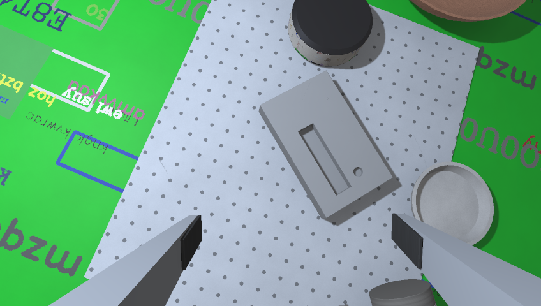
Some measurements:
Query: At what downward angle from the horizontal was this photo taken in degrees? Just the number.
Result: 78
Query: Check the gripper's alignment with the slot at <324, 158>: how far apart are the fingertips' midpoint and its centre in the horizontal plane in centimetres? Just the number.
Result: 8.1
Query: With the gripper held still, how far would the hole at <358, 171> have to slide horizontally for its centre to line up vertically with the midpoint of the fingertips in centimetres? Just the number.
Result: 9.9
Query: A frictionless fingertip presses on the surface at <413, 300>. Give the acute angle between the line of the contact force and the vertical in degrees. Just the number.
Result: 3
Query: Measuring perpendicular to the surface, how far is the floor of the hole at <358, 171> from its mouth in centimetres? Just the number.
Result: 0.5
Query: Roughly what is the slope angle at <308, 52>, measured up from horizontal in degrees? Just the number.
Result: 90
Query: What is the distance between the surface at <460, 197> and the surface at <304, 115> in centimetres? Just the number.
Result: 18.6
